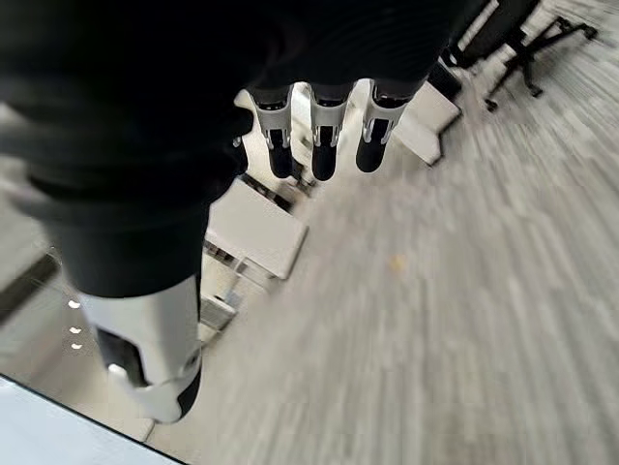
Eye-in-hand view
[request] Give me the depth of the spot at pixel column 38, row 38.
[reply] 3.9 centimetres.
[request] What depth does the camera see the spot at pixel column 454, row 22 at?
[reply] 7.8 centimetres.
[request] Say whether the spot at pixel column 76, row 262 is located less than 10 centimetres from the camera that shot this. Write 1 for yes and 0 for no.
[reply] 1
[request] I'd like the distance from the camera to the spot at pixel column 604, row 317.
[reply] 85.2 centimetres.
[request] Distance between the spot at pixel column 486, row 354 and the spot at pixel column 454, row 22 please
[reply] 129.7 centimetres.
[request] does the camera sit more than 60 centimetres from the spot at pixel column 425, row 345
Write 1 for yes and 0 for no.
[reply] 1
